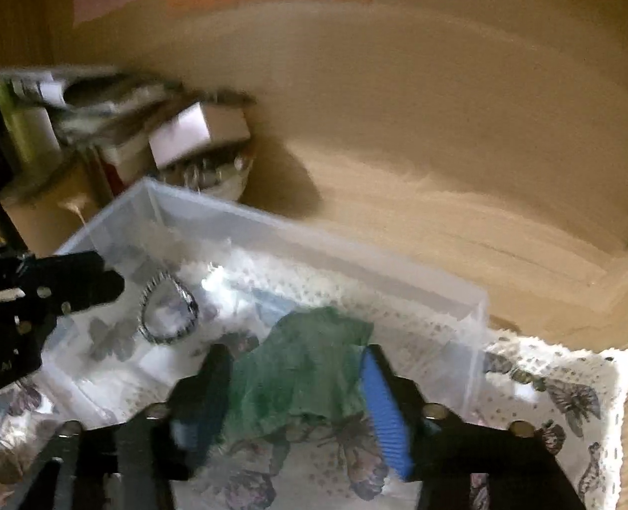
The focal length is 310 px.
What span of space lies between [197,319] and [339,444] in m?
0.132

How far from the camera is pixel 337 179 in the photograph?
303 millimetres

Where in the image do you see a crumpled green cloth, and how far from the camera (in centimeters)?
(303, 371), 14.9 centimeters

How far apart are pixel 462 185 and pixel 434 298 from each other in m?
0.144

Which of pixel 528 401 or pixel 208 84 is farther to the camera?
pixel 208 84

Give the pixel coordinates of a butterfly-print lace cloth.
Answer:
[567, 396]

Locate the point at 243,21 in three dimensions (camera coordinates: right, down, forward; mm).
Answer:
(-60, -216, 217)

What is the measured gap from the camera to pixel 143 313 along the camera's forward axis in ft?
0.696

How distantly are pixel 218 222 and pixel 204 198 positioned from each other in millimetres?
22

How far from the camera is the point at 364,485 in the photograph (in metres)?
0.136

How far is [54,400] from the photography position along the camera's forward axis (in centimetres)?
14.9

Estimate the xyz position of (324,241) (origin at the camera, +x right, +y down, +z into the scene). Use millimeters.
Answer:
(6, -8, 174)

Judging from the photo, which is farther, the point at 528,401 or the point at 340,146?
the point at 340,146

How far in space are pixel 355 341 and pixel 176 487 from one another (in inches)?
5.56

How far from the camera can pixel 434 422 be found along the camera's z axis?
7.0 cm

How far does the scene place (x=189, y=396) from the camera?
76 mm

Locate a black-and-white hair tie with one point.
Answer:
[168,306]

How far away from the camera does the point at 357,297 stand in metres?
0.228

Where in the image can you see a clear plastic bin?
(467, 326)

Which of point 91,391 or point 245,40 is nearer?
point 91,391

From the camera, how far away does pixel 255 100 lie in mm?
272
